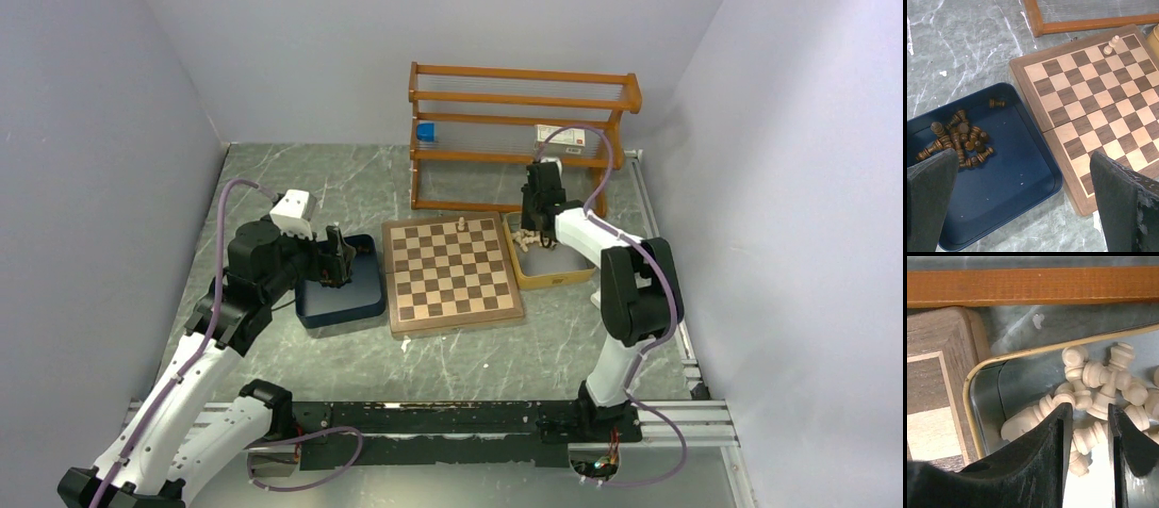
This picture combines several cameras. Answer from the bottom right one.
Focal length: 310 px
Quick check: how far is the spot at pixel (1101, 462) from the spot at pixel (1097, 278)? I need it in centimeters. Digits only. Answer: 12.0
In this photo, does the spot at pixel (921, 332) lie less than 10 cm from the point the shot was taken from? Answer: no
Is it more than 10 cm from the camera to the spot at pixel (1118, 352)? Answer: yes
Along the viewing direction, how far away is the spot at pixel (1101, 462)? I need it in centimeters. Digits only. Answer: 20.5
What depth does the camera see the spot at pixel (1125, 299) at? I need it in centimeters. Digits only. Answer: 17.0
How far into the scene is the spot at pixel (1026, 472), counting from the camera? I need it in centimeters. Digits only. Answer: 7.2
